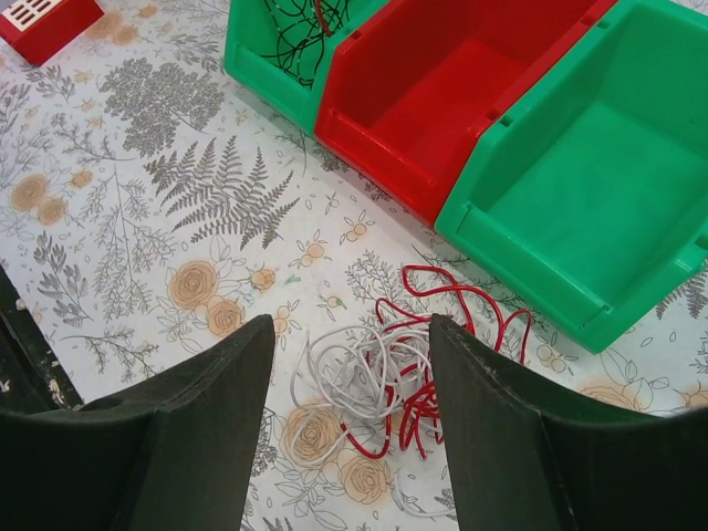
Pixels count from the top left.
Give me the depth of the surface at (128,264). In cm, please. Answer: About 35.1 cm
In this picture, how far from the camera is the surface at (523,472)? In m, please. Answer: About 0.067 m
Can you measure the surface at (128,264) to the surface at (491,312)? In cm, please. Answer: About 28.3 cm
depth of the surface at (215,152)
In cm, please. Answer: About 38.0 cm
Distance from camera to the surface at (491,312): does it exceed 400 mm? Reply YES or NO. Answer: NO
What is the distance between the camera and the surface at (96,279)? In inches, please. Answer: About 13.8 in
